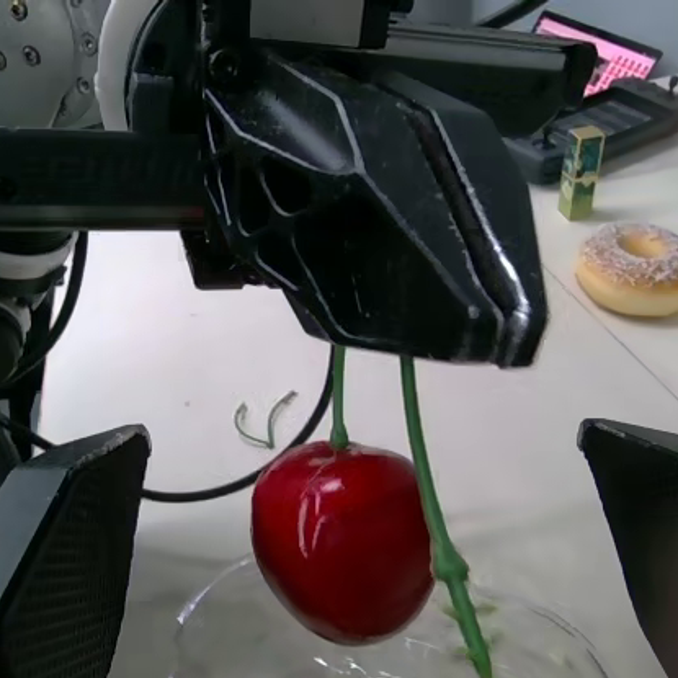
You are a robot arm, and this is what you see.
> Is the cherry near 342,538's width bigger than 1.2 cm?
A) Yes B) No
A
